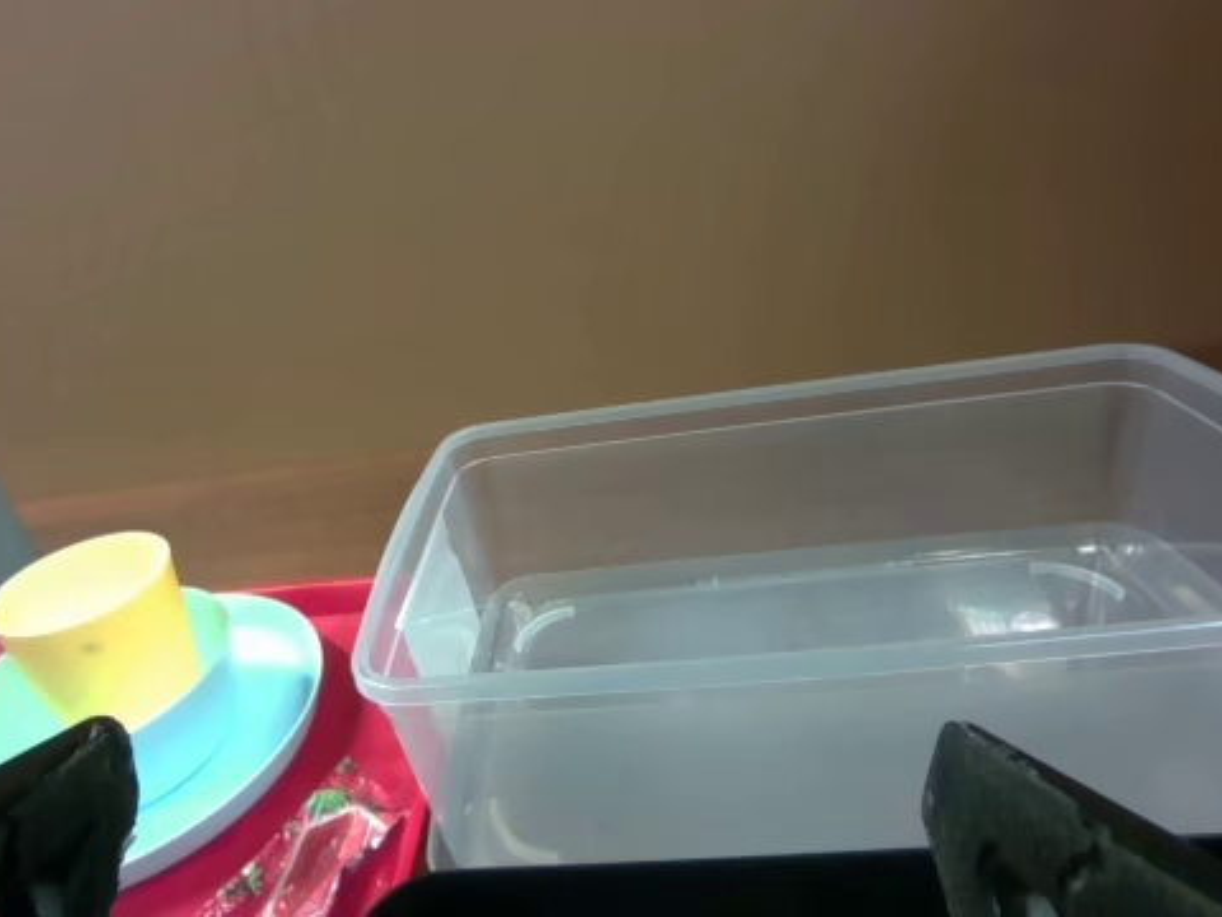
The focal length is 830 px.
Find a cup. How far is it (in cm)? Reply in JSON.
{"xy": [87, 622], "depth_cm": 32.1}
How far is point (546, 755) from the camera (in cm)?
26.0
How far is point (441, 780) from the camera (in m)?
0.28
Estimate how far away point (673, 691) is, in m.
0.23
